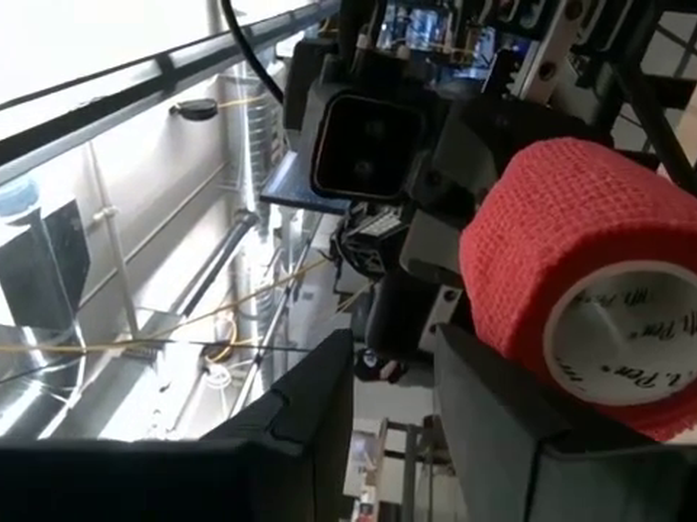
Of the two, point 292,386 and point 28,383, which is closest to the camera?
point 292,386
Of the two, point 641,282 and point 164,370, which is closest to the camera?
point 641,282
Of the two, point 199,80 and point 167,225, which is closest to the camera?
point 199,80
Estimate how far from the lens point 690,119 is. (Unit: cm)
around 62 cm
